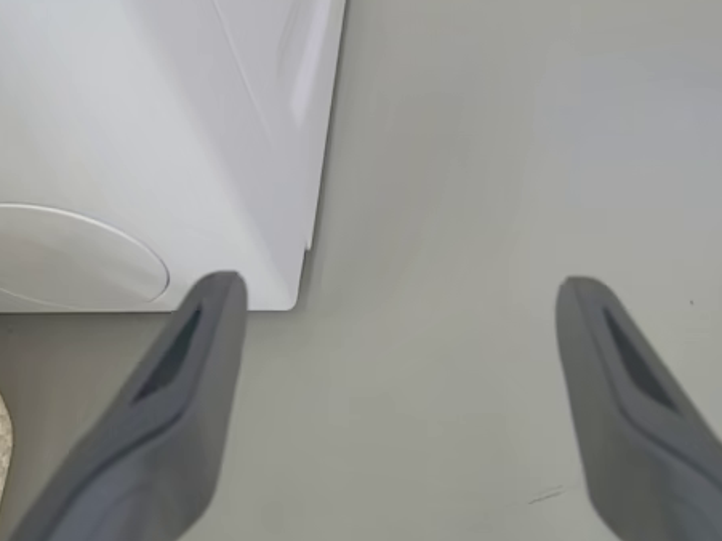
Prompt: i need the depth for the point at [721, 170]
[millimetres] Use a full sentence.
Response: The point at [721, 170] sits 441 millimetres from the camera.

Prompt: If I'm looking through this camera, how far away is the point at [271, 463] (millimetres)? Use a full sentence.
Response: Looking through the camera, the point at [271, 463] is about 409 millimetres away.

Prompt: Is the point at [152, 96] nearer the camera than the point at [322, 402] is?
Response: yep

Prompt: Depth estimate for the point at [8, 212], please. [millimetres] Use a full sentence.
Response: The camera sees the point at [8, 212] at a depth of 361 millimetres.

